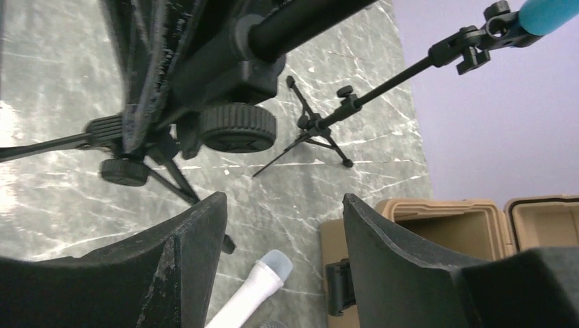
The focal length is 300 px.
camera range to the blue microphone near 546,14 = 8.6 inches.
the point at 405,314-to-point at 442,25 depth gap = 22.0 inches.
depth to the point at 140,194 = 14.9 inches.
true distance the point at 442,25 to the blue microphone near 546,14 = 18.1 inches.
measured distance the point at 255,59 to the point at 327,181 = 17.7 inches.
